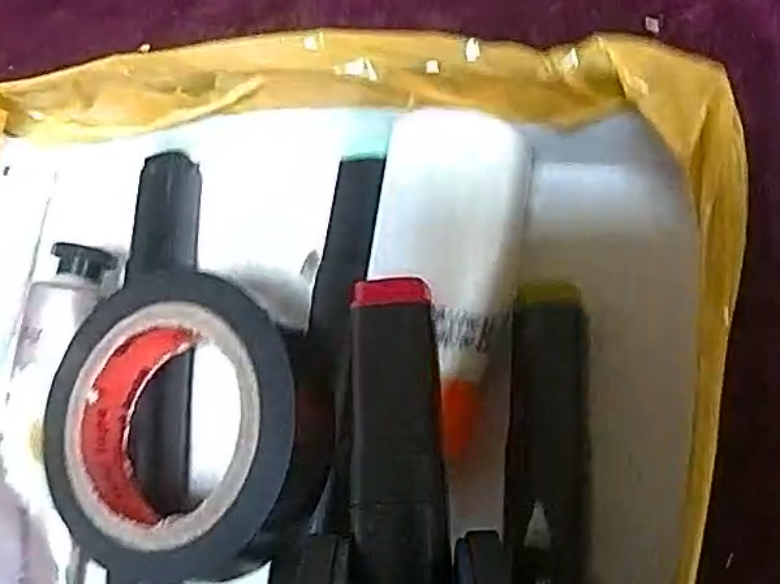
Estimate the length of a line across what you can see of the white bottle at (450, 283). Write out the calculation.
Real span ≈ 2.7 cm
Opposite edges: (369, 270), (511, 293)
Span in the image = √((511 - 369)² + (293 - 270)²) = 144 px
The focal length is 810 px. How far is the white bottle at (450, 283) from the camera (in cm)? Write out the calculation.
Distance = focal length × real span / span in the image = 810 × 2.7 / 144 = 15.2 cm
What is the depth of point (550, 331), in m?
0.140
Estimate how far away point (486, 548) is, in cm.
11.1
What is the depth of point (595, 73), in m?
0.125
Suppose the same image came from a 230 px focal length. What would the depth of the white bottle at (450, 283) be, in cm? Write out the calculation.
Distance = focal length × real span / span in the image = 230 × 2.7 / 144 = 4.3 cm
